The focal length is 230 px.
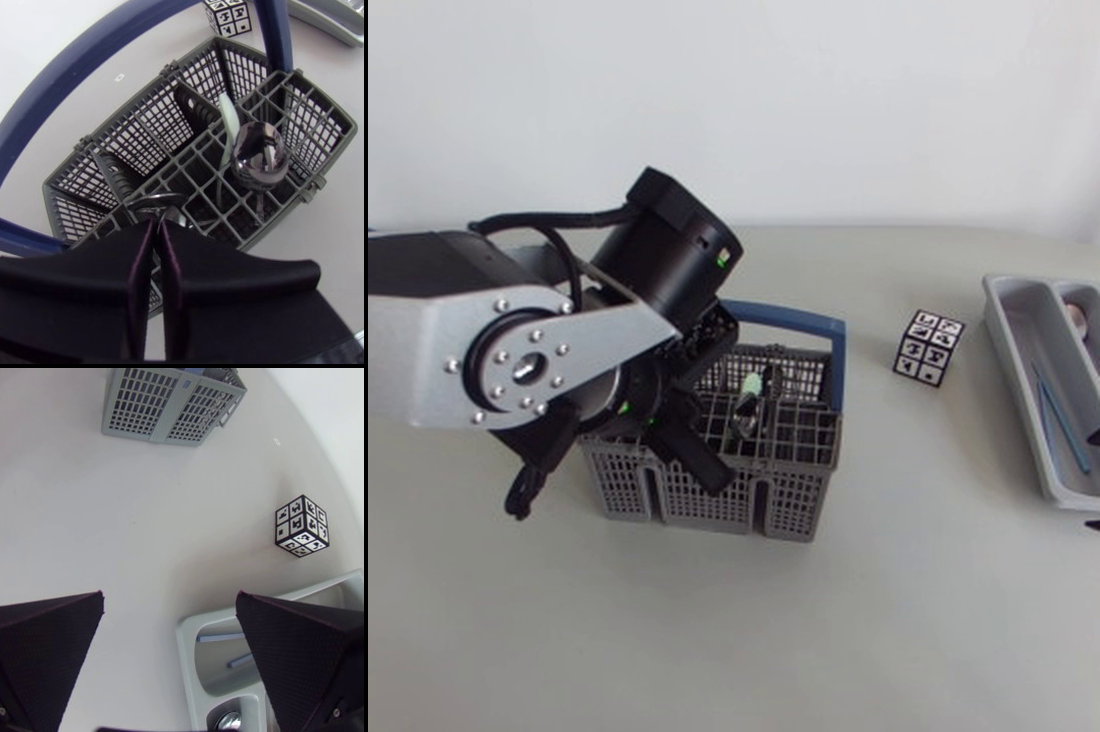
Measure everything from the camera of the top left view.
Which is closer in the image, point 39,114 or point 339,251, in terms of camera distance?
point 39,114

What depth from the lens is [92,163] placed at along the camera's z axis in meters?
0.20

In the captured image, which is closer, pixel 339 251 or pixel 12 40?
pixel 339 251

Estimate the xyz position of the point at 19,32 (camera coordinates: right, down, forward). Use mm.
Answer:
(-390, -366, 372)

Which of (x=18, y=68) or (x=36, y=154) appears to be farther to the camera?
(x=18, y=68)

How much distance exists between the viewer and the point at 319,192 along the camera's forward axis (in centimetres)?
22.1

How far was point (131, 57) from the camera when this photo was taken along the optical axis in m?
0.40

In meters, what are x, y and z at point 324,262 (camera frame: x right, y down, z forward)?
(0.149, 0.085, 0.197)

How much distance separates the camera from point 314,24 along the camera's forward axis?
0.914ft

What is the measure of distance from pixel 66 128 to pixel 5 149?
0.36 meters

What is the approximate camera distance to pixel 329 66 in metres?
0.26

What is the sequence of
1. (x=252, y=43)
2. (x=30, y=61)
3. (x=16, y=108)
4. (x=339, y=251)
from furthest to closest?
(x=30, y=61) → (x=252, y=43) → (x=339, y=251) → (x=16, y=108)

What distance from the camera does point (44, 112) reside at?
67 mm

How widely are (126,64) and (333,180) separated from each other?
0.39 meters

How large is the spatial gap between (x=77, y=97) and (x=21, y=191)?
0.22 metres

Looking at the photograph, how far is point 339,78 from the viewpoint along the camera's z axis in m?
0.25

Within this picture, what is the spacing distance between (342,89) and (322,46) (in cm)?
9.2

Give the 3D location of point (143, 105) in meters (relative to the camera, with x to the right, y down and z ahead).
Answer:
(-0.033, -0.067, 0.193)

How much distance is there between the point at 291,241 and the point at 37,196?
0.40 meters

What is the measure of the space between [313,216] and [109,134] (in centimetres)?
21.9

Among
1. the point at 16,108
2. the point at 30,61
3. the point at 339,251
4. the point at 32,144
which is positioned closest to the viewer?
the point at 16,108

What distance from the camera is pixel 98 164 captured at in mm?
186

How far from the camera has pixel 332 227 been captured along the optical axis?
0.20 m
